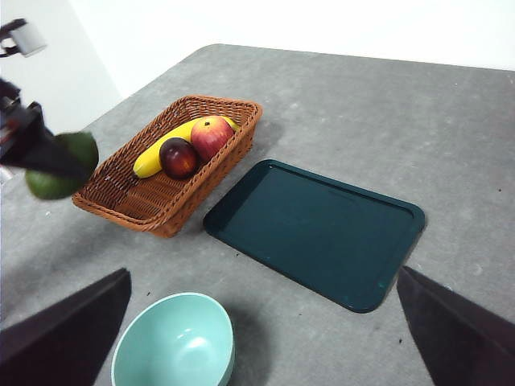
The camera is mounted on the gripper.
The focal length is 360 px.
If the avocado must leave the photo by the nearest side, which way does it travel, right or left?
left

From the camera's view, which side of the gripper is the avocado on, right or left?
left

